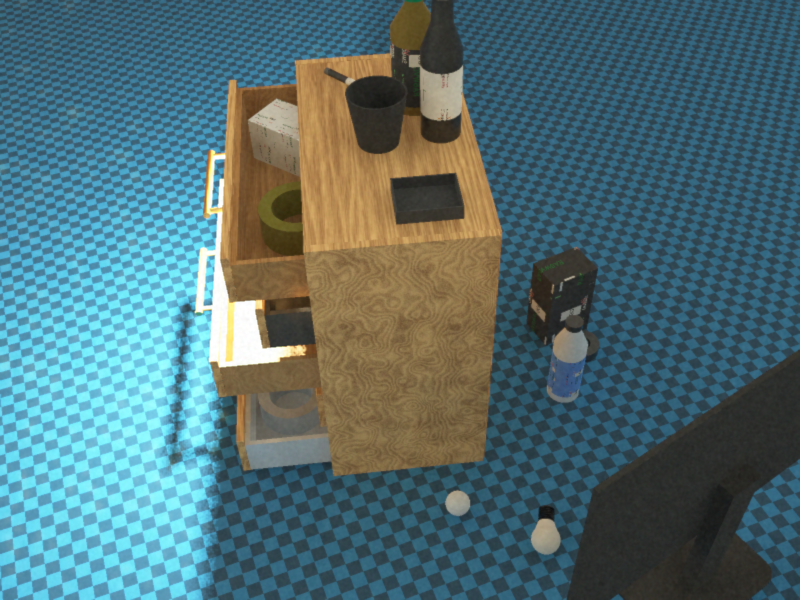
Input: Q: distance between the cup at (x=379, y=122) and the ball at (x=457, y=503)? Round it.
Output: 2 ft
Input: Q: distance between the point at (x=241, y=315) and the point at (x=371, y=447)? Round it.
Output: 1 ft
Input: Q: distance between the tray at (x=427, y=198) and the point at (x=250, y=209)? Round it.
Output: 1 ft
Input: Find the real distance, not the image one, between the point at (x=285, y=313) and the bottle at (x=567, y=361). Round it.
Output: 2 ft
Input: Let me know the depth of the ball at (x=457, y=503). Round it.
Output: 5 ft
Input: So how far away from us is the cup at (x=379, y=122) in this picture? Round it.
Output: 4 ft
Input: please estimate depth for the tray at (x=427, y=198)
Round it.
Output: 4 ft
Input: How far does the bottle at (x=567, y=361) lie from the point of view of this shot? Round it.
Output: 5 ft
